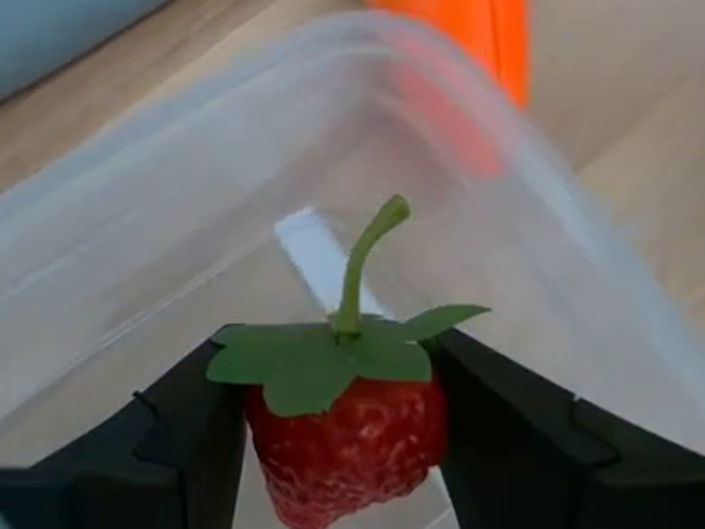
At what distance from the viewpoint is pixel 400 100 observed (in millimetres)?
119

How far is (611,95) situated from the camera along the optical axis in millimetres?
170

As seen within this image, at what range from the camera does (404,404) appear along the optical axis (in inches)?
3.31

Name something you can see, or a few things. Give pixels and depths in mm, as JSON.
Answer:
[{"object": "strawberry", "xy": [347, 428], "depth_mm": 81}]

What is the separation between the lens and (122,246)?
138mm

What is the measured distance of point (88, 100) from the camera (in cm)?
14.4

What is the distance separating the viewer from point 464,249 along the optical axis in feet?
0.503

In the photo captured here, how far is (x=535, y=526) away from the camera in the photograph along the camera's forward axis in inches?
2.80

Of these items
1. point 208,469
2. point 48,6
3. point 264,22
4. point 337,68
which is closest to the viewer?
point 208,469

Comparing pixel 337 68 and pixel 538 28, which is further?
pixel 538 28

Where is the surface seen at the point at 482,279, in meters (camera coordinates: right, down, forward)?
(0.032, 0.003, 0.153)

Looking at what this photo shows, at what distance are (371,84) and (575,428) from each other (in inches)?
2.94

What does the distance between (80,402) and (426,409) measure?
8.5 cm

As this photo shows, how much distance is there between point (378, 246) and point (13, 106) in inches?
3.91

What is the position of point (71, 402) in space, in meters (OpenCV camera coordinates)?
(-0.064, 0.032, 0.130)

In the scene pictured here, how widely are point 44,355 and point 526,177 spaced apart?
11.0 cm

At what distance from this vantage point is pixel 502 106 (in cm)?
11.1

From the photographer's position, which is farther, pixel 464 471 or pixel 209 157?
pixel 209 157
